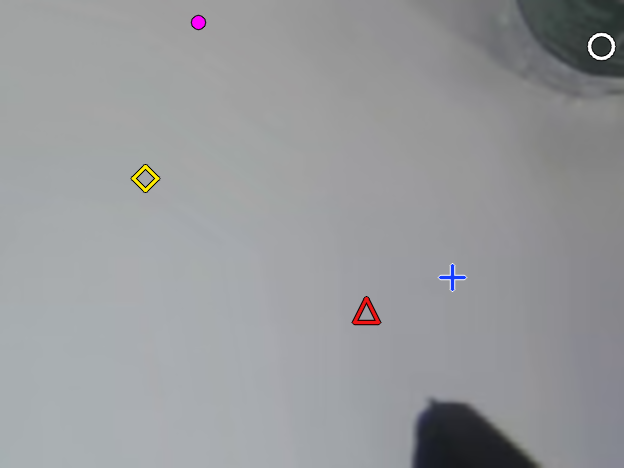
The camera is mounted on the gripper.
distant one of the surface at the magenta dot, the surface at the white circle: the surface at the magenta dot
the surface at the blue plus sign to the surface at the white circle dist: 8.4cm
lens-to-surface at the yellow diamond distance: 39.2cm
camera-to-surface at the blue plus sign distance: 38.2cm
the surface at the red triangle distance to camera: 38.1cm
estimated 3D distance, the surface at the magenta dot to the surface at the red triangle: 11.3cm
